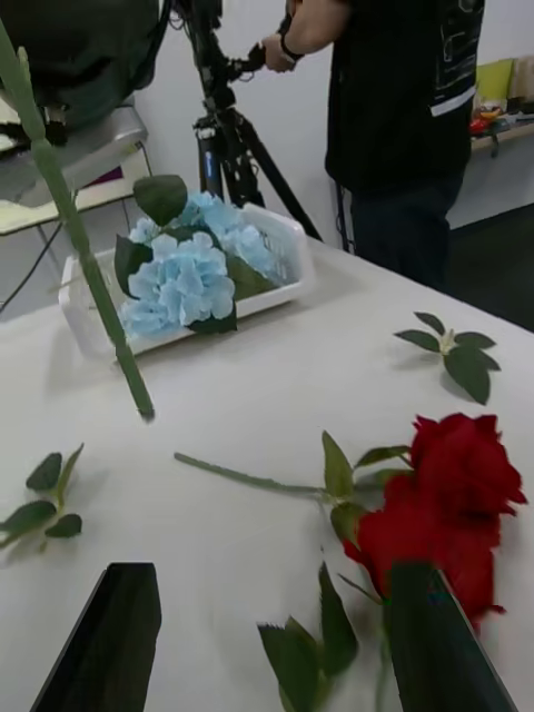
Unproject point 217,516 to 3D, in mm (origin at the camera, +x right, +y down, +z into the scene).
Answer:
(-37, 135, 370)

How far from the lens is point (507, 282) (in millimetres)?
2138

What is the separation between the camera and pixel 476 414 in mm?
409

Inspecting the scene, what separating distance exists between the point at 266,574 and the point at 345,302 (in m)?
0.448

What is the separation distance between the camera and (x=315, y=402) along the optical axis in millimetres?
476

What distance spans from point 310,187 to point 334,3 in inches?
62.51

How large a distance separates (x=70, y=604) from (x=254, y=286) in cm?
46.6

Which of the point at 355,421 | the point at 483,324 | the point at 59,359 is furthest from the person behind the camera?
the point at 59,359

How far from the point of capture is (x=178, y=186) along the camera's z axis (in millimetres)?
724

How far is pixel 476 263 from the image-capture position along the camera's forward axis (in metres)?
2.393

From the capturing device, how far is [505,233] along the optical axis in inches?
105.03

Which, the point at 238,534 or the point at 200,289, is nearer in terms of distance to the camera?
the point at 238,534

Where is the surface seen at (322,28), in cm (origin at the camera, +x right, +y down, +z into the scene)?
(12.0, -65.2, 85.5)

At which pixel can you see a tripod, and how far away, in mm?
(224, 122), 996 mm

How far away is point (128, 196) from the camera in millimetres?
2025

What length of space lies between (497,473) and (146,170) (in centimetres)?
209.3

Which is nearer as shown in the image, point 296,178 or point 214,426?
point 214,426

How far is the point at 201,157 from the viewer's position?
3.518 feet
